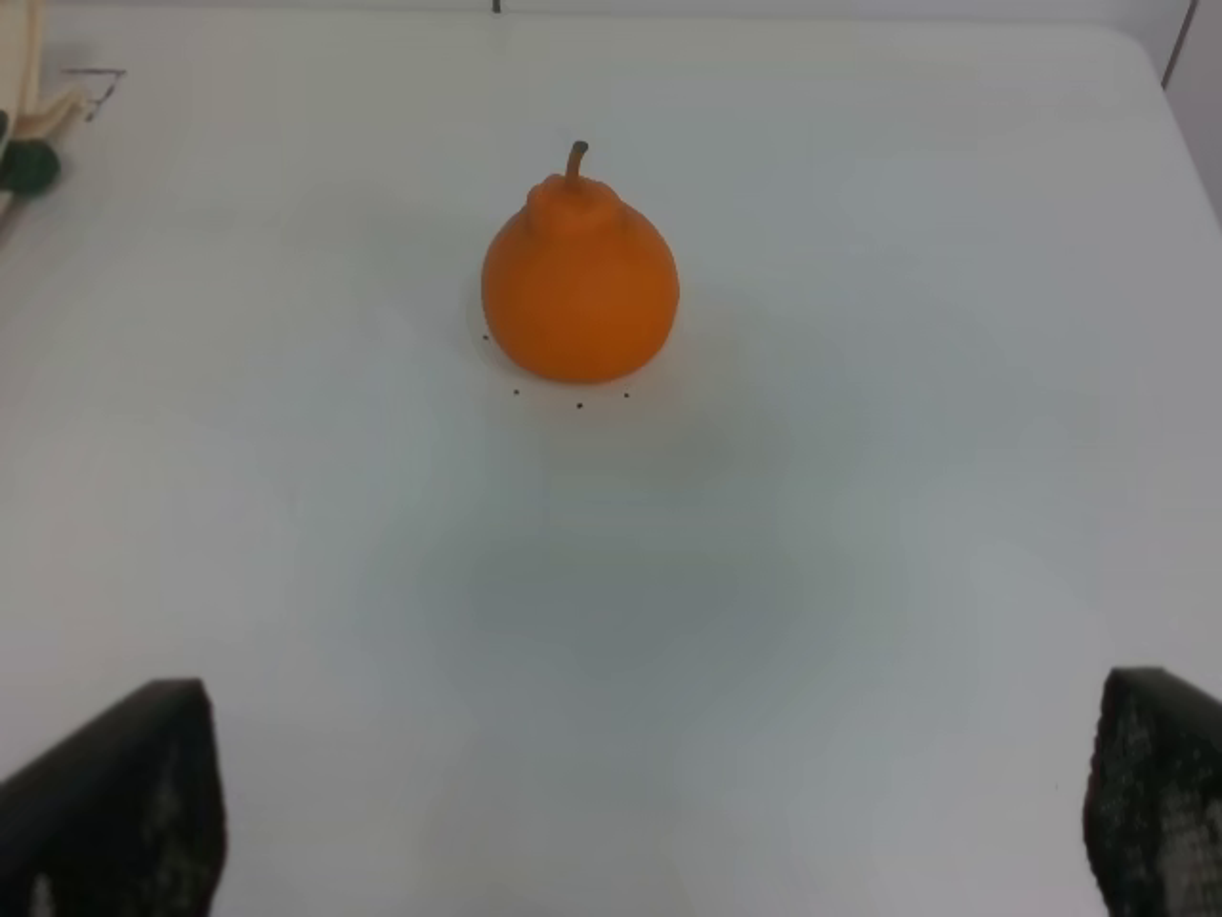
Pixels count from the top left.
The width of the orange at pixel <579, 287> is 3.2 inches.
